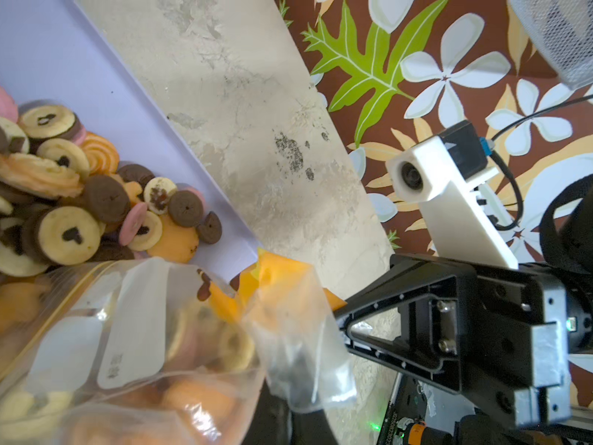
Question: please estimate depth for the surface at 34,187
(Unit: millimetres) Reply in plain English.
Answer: The surface at 34,187 appears at a camera distance of 120 millimetres.

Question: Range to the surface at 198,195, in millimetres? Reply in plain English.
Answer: From the viewpoint of this photo, the surface at 198,195 is 230 millimetres away.

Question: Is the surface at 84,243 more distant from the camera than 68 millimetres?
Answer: yes

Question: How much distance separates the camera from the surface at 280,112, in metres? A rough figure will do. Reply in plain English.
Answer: The surface at 280,112 has a depth from the camera of 0.36 metres.

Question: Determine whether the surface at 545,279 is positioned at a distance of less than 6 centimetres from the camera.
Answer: no

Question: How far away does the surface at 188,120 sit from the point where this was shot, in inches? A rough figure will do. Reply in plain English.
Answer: From where the picture was taken, the surface at 188,120 is about 10 inches away.

